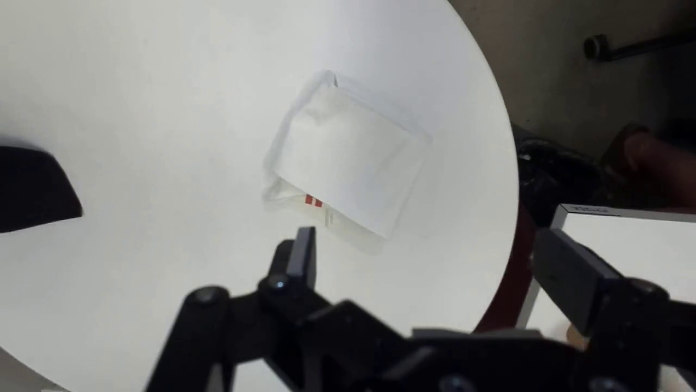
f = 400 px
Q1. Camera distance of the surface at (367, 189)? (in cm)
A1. Maybe 51.6 centimeters.

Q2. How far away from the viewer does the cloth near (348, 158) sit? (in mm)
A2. I'd say 513 millimeters.

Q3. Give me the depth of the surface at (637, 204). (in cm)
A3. Around 102.2 centimeters.

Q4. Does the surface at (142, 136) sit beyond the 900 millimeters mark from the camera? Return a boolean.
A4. false

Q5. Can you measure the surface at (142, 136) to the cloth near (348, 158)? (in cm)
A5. Best guess: 27.5 centimeters.

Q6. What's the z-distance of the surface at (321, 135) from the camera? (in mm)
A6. 509 millimeters from the camera.

